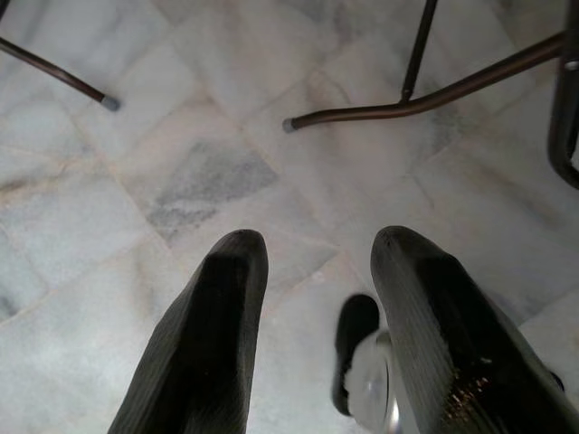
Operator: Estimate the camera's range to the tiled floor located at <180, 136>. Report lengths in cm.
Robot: It's roughly 70.3 cm from the lens.
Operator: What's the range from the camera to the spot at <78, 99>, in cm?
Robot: 74.3 cm, roughly.
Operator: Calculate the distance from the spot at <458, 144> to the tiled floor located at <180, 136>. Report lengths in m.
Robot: Looks like 0.517 m.
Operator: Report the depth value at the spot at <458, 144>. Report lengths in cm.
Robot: Its depth is about 66.8 cm.
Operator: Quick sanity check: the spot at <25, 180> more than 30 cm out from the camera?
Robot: yep
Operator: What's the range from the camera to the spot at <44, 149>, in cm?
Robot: 72.5 cm from the camera.
